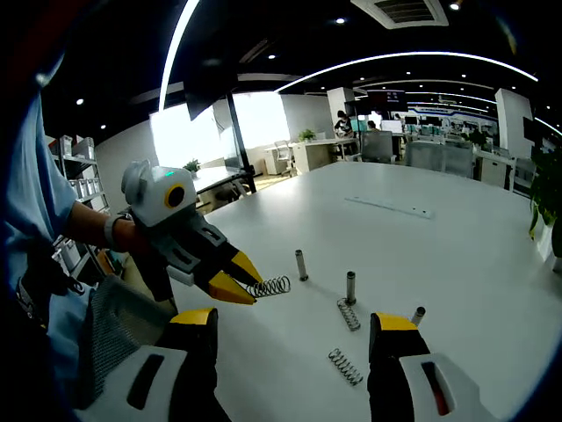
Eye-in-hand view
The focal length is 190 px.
Is pixel (x=183, y=182) or is pixel (x=314, y=168) the farther one from the camera?
Answer: pixel (x=314, y=168)
From the viewpoint of this shot, is pixel (x=319, y=85) under 1100 cm away?
Answer: yep
Which is more close to camera, pixel (x=190, y=216) or pixel (x=363, y=233)?
Answer: pixel (x=190, y=216)
Where along the depth axis is pixel (x=361, y=241), counting from the camera? Report lengths in centimeters. A rough figure will do.
Answer: 38 cm
How far away from the viewer does pixel (x=294, y=233) sit? Report lengths in centimeters. A rough figure will do.
Answer: 47 cm
What's the as-the-crow-flies distance from pixel (x=294, y=233) to pixel (x=190, y=216)? Report lengths in centimeters. A rough figure will do.
Answer: 30 cm
